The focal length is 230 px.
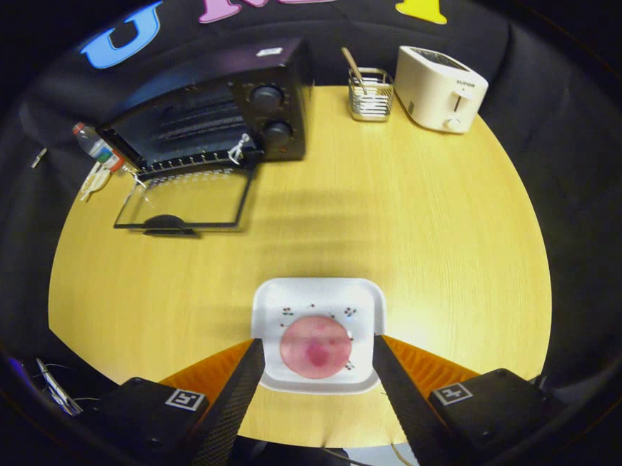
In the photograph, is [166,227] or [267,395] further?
[166,227]

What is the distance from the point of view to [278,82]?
0.693ft

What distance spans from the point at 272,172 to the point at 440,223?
0.903 ft

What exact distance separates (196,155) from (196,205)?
0.096m

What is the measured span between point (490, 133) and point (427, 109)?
266 mm

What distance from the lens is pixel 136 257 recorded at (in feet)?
0.992

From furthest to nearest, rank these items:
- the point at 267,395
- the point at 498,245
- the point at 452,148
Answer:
the point at 452,148 → the point at 498,245 → the point at 267,395

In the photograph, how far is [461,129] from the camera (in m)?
0.349

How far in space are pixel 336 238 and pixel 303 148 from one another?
6.47 inches

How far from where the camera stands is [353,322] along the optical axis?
0.793ft

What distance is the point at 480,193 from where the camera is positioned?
0.318m

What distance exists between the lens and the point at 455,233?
11.27 inches

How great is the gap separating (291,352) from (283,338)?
0.066 feet

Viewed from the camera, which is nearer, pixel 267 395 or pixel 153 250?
pixel 267 395

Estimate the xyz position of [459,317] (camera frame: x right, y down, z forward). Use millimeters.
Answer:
(189, 122, 229)

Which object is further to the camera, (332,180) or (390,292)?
(332,180)

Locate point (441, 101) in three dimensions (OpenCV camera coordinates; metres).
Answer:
(0.220, -0.263, 0.281)

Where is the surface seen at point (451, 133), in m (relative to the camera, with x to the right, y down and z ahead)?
(0.309, -0.258, 0.394)

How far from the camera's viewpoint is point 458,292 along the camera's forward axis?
0.245 m

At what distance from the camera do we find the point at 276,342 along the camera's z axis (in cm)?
23.5

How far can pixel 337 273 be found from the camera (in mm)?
273

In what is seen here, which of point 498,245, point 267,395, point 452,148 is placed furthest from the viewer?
point 452,148

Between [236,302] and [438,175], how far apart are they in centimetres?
38.4
